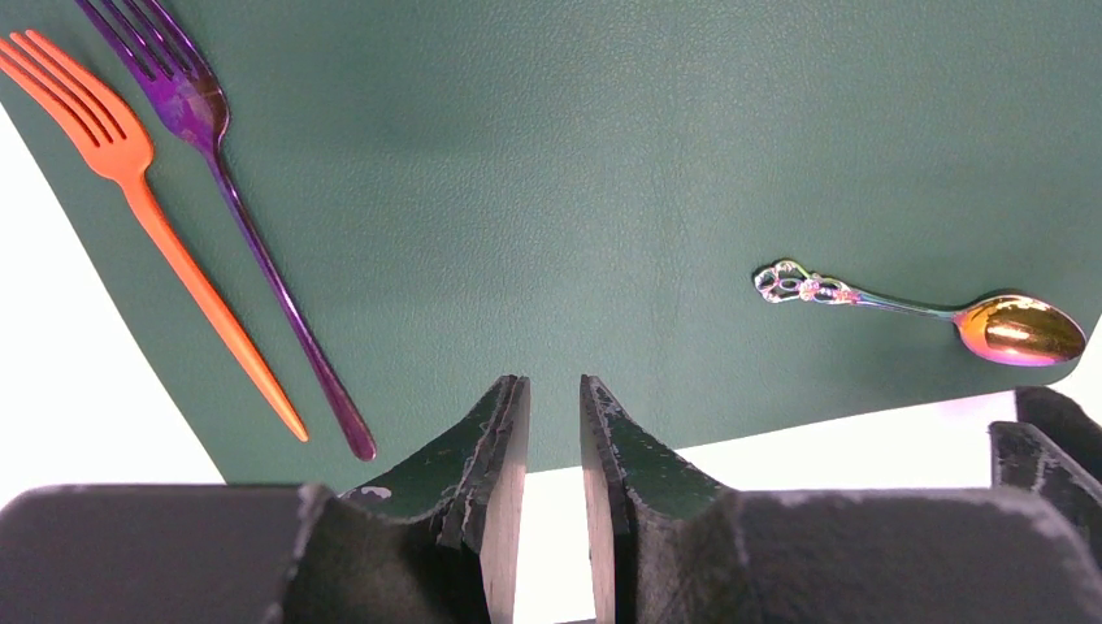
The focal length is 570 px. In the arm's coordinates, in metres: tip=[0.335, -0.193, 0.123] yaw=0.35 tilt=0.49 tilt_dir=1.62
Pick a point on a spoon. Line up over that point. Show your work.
Spoon: at (1015, 330)
Going straight down, the gripper lands at: (531, 306)
Gap right in the picture ≈ 0.194 m
Gap up in the picture ≈ -0.019 m
Picture right, in the arm's axes = (cos(yaw), sin(yaw)) = (cos(0.35), sin(0.35)) = (0.939, 0.343)
Picture up, in the arm's axes = (-sin(yaw), cos(yaw)) = (-0.343, 0.939)
Move = gap right · picture right + gap up · picture up = 0.194 · (0.939, 0.343) + (-0.019) · (-0.343, 0.939) = (0.189, 0.049) m
Goal = tip + move = (0.335, -0.193) + (0.189, 0.049) = (0.524, -0.144) m
Distance to move = √(0.189² + 0.049²) = 0.195 m
Lined up before moving (within 0.02 m)? 0.195 ≥ 0.02, so no
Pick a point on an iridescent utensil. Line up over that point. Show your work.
Iridescent utensil: at (151, 44)
Going straight down, the gripper lands at: (531, 306)
Gap right in the picture ≈ -0.097 m
Gap up in the picture ≈ 0.084 m
Picture right, in the arm's axes = (cos(yaw), sin(yaw)) = (cos(0.35), sin(0.35)) = (0.939, 0.343)
Picture up, in the arm's axes = (-sin(yaw), cos(yaw)) = (-0.343, 0.939)
Move = gap right · picture right + gap up · picture up = -0.097 · (0.939, 0.343) + 0.084 · (-0.343, 0.939) = (-0.120, 0.046) m
Goal = tip + move = (0.335, -0.193) + (-0.120, 0.046) = (0.215, -0.147) m
Distance to move = √((-0.120)² + 0.046²) = 0.129 m
Lined up before moving (within 0.02 m)? 0.129 ≥ 0.02, so no
